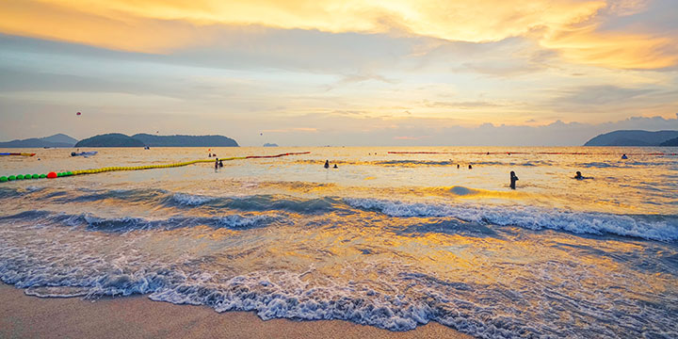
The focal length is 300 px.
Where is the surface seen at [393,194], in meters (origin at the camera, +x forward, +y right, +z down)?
(16.47, 3.02, 1.39)

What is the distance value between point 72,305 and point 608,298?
9.18 metres

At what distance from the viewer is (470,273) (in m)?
6.15

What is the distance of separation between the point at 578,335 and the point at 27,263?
10672mm

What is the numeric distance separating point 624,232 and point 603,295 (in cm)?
597

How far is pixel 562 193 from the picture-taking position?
1691 cm

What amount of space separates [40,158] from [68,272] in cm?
7451

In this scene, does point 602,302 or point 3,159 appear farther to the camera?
point 3,159

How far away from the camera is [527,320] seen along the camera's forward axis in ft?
14.5

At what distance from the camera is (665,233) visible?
9.20 meters

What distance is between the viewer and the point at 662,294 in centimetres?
530

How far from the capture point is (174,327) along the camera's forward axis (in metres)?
4.34

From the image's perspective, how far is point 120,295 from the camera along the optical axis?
5.33 meters

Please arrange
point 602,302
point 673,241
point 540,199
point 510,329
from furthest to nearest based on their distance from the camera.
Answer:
1. point 540,199
2. point 673,241
3. point 602,302
4. point 510,329

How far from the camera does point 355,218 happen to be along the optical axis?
37.2 ft

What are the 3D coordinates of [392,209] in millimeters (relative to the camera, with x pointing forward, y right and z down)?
(12406, 2236, 1682)

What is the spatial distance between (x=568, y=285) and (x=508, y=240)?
123 inches

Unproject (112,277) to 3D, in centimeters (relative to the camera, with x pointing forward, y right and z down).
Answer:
(584, -448, 213)

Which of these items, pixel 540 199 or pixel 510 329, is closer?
pixel 510 329

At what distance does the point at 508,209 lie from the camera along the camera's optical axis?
12.1 meters

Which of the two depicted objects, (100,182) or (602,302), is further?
(100,182)

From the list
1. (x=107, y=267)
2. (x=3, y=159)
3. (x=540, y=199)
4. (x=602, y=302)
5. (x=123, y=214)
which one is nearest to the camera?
(x=602, y=302)

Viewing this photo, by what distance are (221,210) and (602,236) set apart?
13532mm
